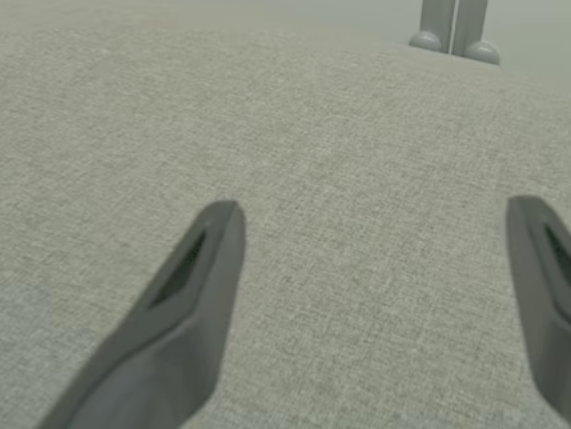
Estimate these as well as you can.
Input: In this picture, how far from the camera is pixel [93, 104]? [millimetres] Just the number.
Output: 342
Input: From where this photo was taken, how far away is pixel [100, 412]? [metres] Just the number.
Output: 0.075
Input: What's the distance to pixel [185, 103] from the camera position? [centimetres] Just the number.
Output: 34.0
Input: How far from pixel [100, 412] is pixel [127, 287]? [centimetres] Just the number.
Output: 17.1
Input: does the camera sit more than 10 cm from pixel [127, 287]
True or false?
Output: true
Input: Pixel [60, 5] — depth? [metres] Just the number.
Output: 0.462
